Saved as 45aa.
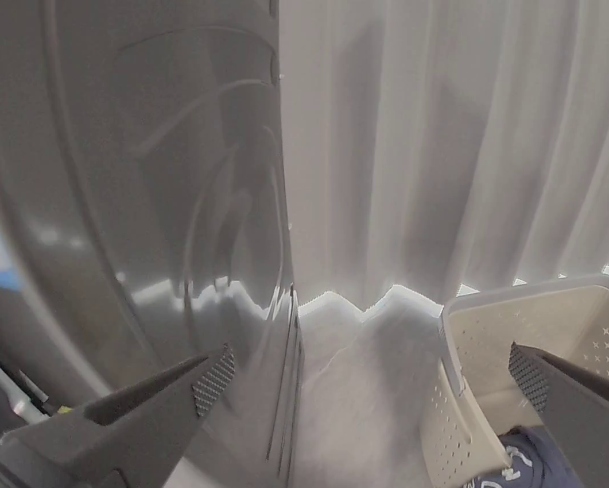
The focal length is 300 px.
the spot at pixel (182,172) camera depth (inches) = 6.4
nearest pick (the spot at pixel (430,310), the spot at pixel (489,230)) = spot at pixel (489,230)
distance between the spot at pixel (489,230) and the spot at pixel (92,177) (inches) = 32.2
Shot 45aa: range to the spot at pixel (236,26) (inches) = 8.1
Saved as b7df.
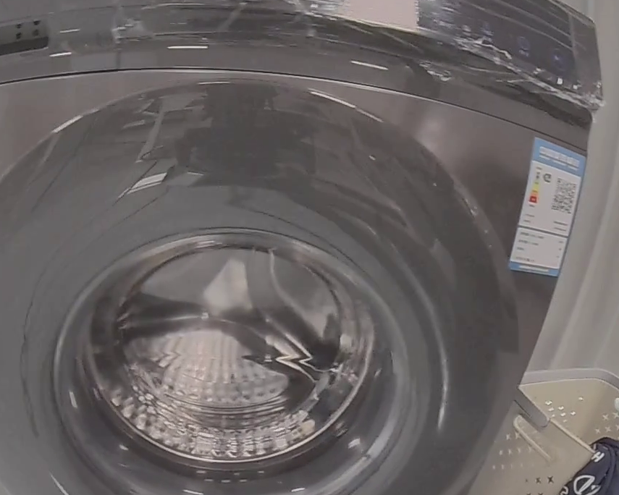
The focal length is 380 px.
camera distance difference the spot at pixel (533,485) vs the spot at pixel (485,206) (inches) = 9.4
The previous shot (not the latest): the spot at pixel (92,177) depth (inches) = 3.8
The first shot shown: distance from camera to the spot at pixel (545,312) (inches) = 16.3
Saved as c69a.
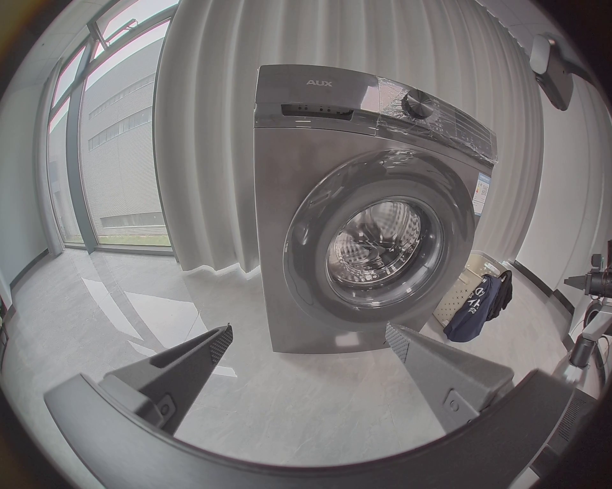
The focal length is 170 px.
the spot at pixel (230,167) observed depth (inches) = 28.5
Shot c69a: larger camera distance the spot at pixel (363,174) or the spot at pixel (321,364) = spot at pixel (321,364)
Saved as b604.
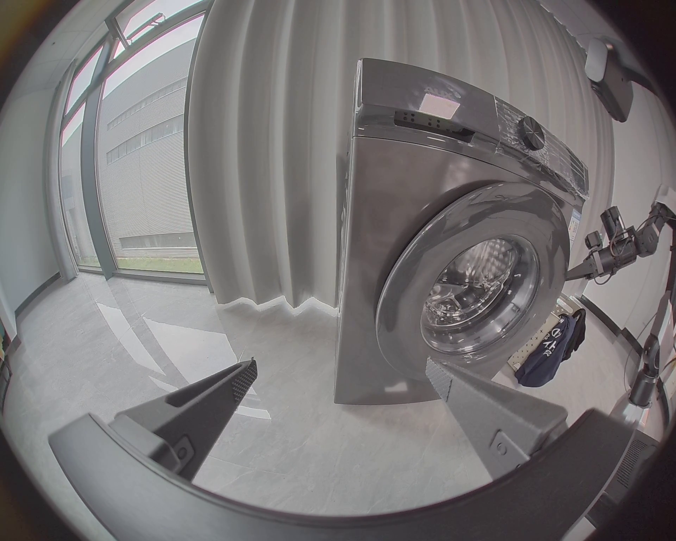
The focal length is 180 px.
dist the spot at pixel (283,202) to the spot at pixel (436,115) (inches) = 26.0
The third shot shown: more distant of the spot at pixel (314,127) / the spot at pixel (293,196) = spot at pixel (293,196)
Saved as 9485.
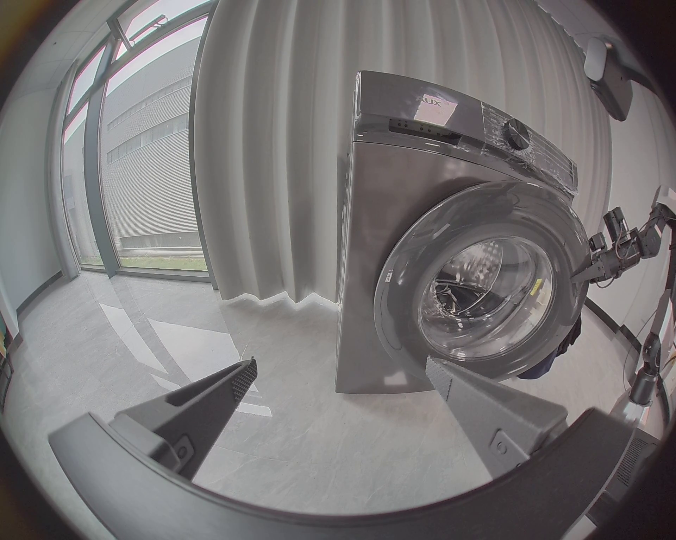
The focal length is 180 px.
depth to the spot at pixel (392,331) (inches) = 14.5
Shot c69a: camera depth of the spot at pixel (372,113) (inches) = 8.9
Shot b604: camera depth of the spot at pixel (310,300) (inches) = 40.6
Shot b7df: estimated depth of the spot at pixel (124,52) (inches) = 8.6
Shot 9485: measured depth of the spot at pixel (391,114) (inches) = 8.2
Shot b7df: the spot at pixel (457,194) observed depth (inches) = 11.4
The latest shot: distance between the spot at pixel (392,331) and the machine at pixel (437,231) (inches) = 8.7
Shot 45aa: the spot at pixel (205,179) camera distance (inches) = 7.6
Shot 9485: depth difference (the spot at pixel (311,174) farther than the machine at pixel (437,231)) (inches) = 19.0
